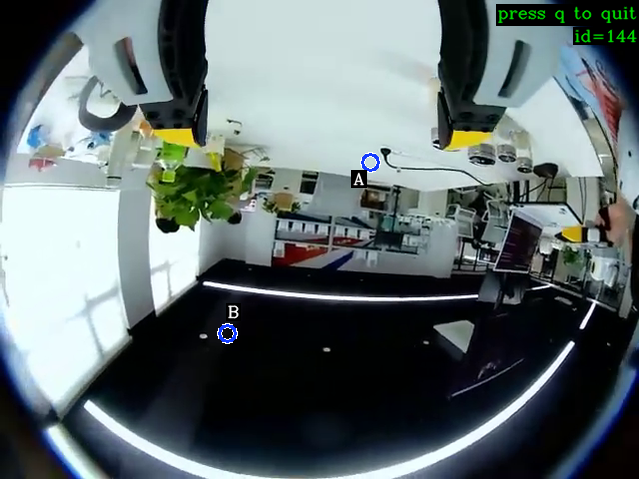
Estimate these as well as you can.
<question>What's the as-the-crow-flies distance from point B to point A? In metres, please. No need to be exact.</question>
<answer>About 3.0 meters.</answer>
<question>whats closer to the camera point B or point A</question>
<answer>Point A.</answer>
